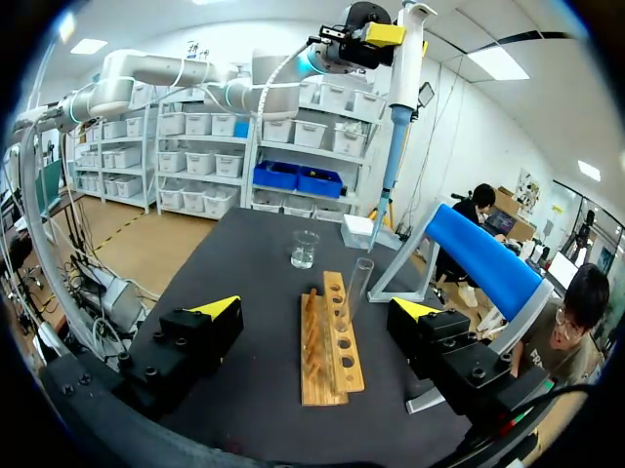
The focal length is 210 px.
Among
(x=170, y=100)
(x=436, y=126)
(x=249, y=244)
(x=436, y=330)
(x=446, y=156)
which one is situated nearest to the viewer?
(x=436, y=330)

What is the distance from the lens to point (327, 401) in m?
0.220

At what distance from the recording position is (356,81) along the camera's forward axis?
191.1 cm

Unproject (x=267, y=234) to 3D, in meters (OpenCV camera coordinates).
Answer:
(-0.160, 0.019, 0.657)

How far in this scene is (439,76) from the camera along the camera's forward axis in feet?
5.934

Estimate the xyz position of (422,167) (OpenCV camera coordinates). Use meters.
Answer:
(1.393, -0.807, 2.378)

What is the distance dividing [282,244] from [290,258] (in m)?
0.076

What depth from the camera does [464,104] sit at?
6.466 feet

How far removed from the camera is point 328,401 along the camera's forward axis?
0.723 feet

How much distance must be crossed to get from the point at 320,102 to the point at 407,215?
1892 mm

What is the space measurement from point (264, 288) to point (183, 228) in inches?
76.11

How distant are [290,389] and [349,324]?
141mm

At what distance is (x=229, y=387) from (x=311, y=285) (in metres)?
0.305

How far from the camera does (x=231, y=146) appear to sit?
84.27 inches

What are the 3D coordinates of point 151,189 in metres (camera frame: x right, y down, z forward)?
(-2.132, -0.503, 2.010)

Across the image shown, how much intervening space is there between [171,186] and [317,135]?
1.832 meters

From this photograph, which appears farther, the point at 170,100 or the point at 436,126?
the point at 436,126

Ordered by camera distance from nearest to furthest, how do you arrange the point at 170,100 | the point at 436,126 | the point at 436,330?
the point at 436,330 < the point at 170,100 < the point at 436,126

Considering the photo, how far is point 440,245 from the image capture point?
0.326 m

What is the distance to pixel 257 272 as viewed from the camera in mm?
480

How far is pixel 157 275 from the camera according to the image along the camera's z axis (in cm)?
122.4

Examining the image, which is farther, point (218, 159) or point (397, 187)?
point (397, 187)

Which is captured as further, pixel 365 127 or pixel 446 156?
pixel 446 156
